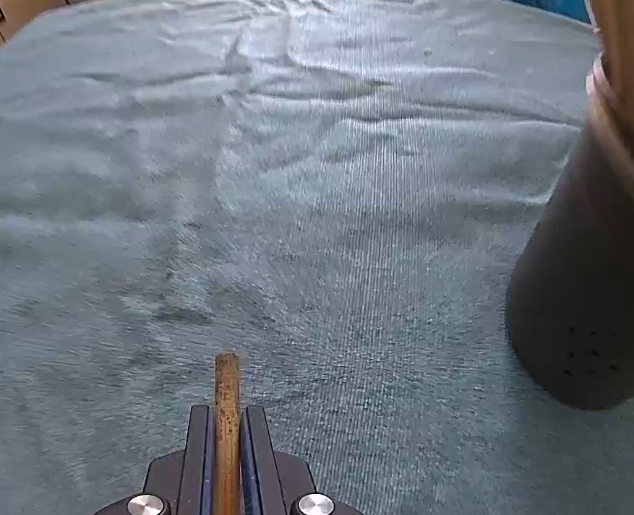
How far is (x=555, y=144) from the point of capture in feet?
0.733

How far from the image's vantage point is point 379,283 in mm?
171

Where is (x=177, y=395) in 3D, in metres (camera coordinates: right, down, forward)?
(-0.048, 0.048, 0.144)

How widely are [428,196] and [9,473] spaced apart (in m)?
0.211

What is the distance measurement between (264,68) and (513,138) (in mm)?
156

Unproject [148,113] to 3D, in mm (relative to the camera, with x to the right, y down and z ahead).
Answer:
(-97, -89, 242)

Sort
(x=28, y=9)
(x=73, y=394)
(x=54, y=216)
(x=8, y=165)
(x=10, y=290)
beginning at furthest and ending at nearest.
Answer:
(x=28, y=9), (x=8, y=165), (x=54, y=216), (x=10, y=290), (x=73, y=394)

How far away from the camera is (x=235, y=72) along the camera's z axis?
264 millimetres

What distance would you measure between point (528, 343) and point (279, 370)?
0.300 ft

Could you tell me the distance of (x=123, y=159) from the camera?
218mm

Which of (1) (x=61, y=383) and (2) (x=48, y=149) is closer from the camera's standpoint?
(1) (x=61, y=383)

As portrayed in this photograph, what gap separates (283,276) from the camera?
0.569 feet

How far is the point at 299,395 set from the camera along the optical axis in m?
0.145

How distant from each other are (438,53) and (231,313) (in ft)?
0.763

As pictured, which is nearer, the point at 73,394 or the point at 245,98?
the point at 73,394

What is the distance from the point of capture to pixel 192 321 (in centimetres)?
16.1

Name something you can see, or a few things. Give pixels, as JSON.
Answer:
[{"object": "dark round holder", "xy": [619, 274]}]

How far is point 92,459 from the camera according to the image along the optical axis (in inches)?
5.03
